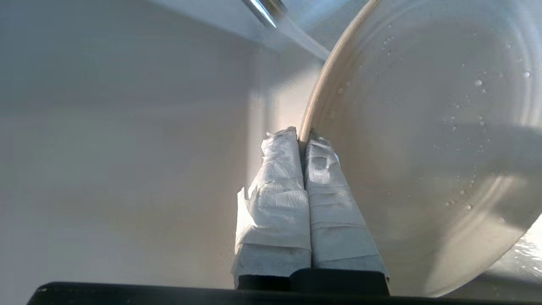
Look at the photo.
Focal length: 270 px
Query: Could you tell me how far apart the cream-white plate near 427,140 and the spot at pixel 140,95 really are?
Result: 46.9 centimetres
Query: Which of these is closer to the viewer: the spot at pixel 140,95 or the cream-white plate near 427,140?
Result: The cream-white plate near 427,140
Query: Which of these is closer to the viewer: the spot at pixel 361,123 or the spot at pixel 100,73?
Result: The spot at pixel 361,123
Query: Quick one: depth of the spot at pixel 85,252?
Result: 41.0 centimetres
